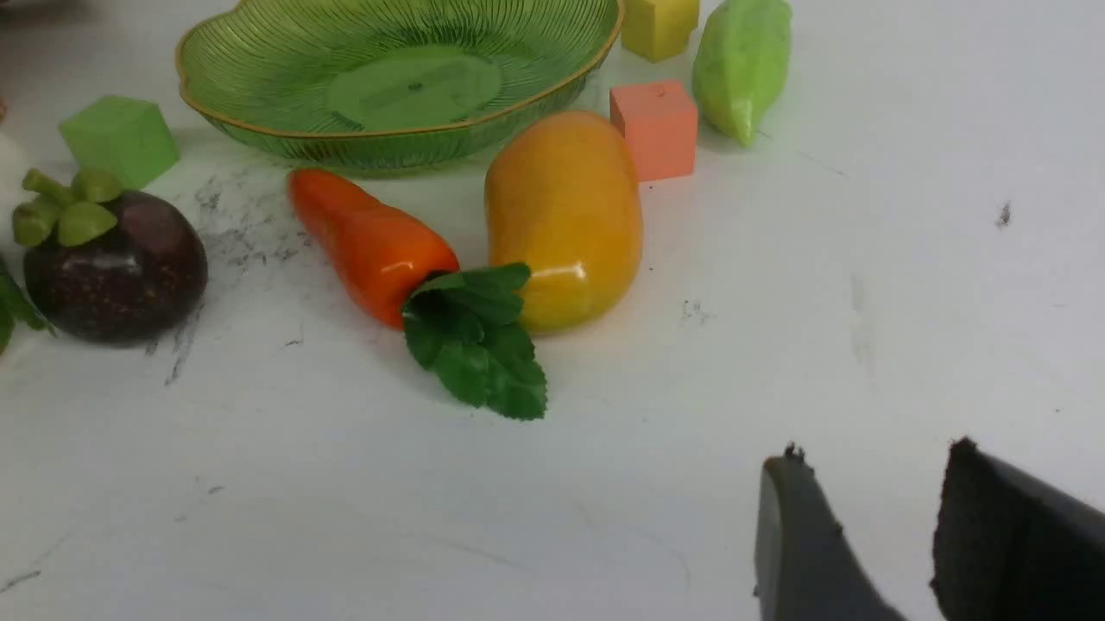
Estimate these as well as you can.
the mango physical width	62 millimeters
